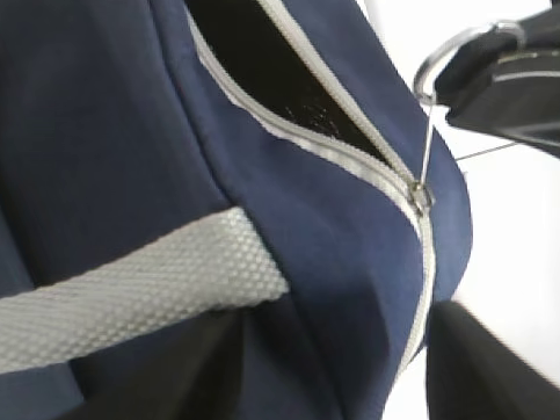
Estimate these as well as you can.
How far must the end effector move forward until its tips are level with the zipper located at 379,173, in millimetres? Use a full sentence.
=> Ignoring sideways offset, the zipper located at 379,173 is ahead of the fingertips along the gripper's axis by 22 millimetres.
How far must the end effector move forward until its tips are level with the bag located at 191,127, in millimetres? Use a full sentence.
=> Ignoring sideways offset, the bag located at 191,127 is ahead of the fingertips along the gripper's axis by 14 millimetres.
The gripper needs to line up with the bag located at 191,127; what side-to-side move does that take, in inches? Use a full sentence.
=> The left/right gap between the gripper fingers and the bag located at 191,127 measures 1.2 inches left.
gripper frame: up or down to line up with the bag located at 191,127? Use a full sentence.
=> For pointing at the bag located at 191,127, the required vertical shift in the gripper frame is up.
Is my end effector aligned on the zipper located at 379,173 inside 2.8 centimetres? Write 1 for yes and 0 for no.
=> 0
